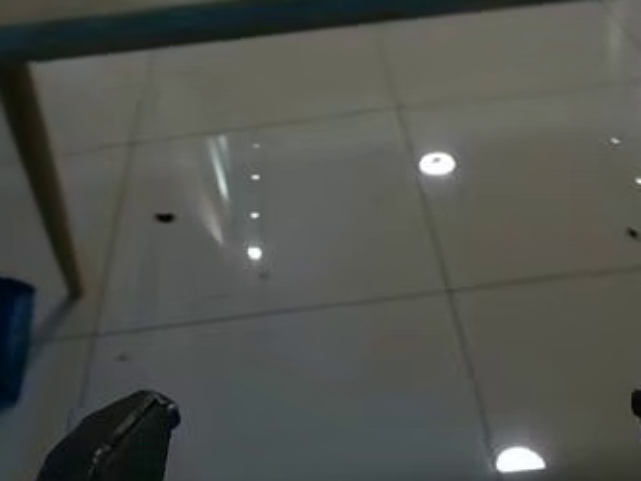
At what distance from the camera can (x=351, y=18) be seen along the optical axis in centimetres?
32.9

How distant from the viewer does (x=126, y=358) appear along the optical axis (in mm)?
1159

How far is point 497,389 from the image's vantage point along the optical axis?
103.1cm

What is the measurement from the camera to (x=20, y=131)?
1.00 m

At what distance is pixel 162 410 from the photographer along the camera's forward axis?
4.32 inches

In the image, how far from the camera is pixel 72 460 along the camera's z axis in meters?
0.09

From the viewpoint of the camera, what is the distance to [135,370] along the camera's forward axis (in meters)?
1.14
